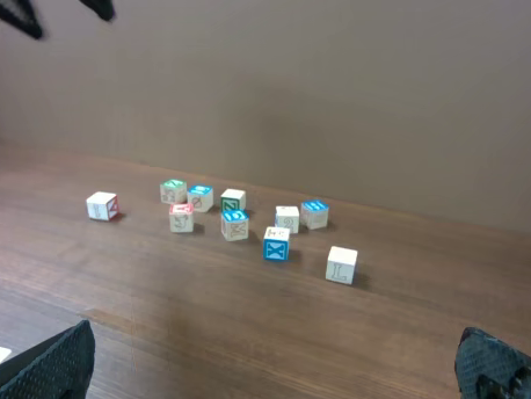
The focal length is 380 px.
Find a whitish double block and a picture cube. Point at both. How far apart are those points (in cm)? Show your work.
Whitish double block: at (234, 225), depth ~ 49.3 cm
Picture cube: at (342, 256), depth ~ 42.9 cm
Offset in the image plane ~ 13.4 cm
Depth offset = 49.3 - 42.9 = 6.4 cm
Total distance = sqrt(offset in the image plane**2 + depth offset**2) = sqrt(13.4**2 + 6.4**2) = 14.8 cm
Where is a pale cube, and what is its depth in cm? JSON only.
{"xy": [201, 191], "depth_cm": 56.7}
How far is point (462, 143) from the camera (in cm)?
54.2
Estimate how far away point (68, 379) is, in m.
0.083
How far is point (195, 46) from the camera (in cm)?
62.1
